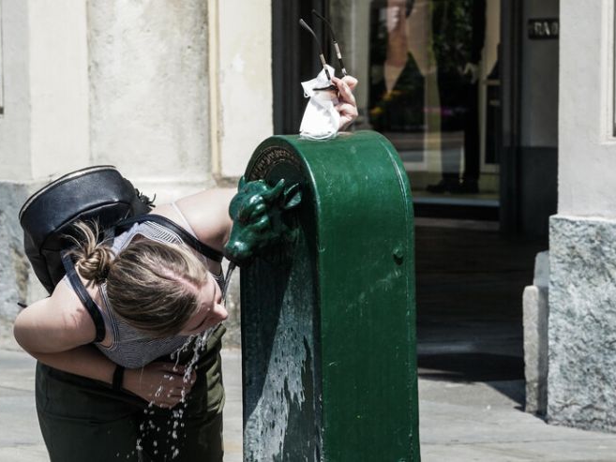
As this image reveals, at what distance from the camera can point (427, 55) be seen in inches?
1274

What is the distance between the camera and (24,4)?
14.0 m

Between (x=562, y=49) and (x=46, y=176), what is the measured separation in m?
4.14

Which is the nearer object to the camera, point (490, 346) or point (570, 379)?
point (570, 379)

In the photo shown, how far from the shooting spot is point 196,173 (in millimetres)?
14307

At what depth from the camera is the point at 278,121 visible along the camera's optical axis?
24.9m

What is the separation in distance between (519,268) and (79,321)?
1509 cm

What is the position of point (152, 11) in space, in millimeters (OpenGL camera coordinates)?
(-866, 1221, -13994)

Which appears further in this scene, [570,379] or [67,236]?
[570,379]

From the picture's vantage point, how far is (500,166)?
25.1m

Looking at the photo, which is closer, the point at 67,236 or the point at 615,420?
the point at 67,236

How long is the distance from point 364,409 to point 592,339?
503 cm

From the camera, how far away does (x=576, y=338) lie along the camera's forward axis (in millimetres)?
10852

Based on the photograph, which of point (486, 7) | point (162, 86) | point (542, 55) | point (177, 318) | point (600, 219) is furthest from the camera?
point (486, 7)

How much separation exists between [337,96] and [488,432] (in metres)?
4.76

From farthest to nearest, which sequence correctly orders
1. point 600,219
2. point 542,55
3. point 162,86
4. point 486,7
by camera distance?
point 486,7
point 542,55
point 162,86
point 600,219

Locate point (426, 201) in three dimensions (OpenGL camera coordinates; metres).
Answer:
(1.42, 0.35, -30.15)

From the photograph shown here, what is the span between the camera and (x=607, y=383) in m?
10.7

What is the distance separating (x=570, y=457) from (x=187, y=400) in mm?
3711

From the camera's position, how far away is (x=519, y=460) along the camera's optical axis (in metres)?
9.95

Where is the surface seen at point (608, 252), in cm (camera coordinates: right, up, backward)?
(127, -9, -1062)

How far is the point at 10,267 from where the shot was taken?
561 inches

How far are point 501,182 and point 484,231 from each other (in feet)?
3.91
